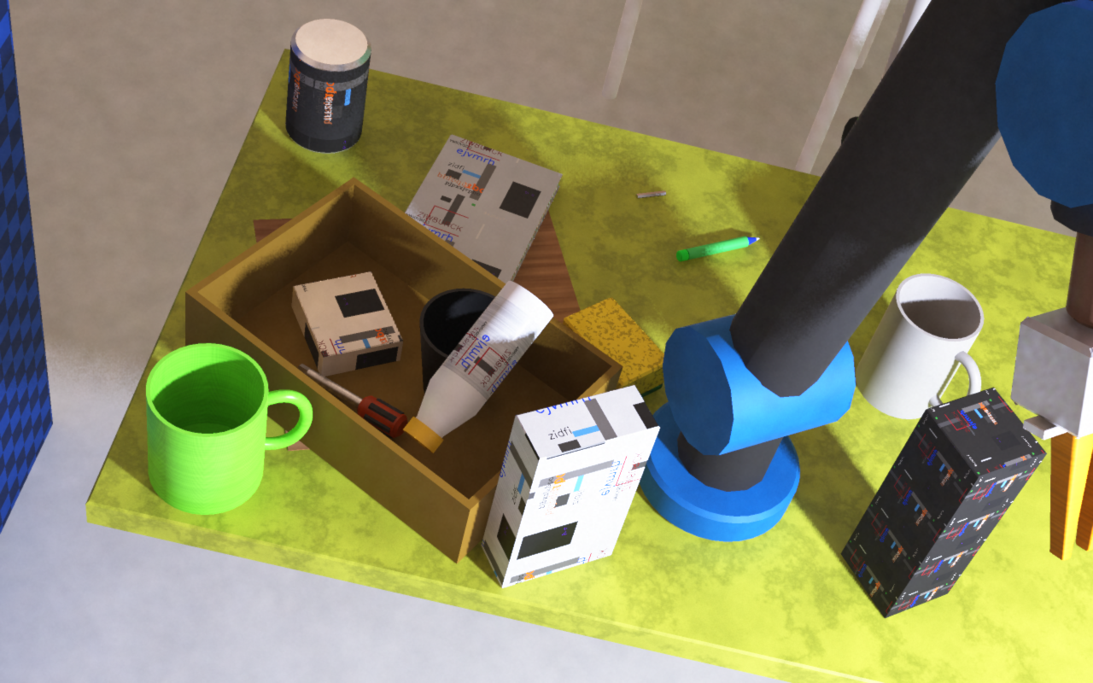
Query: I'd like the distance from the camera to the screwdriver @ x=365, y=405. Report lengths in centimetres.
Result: 125
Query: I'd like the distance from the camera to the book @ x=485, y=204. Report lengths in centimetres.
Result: 144
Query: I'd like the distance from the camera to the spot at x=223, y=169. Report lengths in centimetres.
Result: 251
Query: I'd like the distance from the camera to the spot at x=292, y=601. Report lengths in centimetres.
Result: 201
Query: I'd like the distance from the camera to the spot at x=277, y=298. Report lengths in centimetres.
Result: 134
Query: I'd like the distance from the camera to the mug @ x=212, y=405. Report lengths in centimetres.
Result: 122
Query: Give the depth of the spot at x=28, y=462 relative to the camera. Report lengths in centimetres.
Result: 205
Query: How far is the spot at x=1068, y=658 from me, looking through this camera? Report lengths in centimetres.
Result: 124
